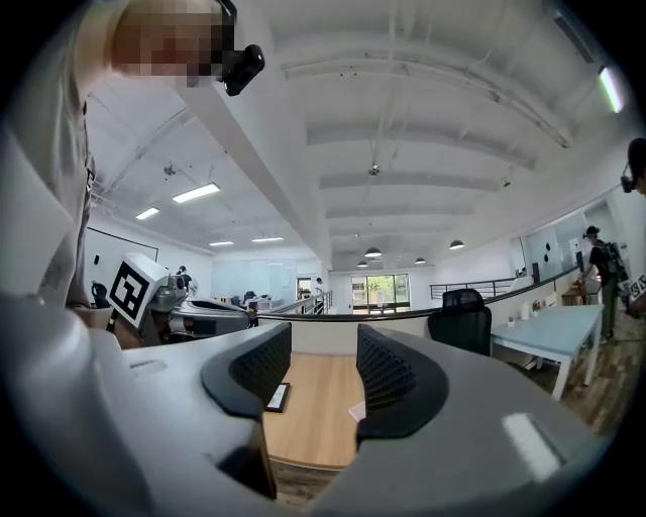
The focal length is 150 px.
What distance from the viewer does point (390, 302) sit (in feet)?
21.22

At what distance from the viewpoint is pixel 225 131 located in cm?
73.1

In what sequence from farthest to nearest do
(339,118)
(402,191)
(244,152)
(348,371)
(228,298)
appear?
(228,298), (402,191), (339,118), (244,152), (348,371)

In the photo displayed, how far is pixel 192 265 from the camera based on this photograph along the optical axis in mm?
5265

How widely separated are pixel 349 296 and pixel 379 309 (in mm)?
1476

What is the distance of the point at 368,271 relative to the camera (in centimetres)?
682.6

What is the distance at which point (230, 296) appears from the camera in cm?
579.6

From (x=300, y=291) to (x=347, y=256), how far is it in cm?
272.9

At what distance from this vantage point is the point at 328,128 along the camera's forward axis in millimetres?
2150

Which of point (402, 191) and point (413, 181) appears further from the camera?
point (402, 191)

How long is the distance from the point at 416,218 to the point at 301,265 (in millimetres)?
4829

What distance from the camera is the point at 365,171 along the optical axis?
3.24m

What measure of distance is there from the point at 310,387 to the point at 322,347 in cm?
41.3

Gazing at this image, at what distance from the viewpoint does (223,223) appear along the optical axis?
214.77 inches

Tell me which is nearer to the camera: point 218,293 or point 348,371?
point 348,371

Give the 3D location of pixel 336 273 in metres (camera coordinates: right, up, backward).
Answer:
(0.673, -0.894, -6.917)

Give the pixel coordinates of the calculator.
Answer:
[356, 412]

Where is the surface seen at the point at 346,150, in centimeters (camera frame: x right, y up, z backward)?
(49.2, 203.9, -267.8)
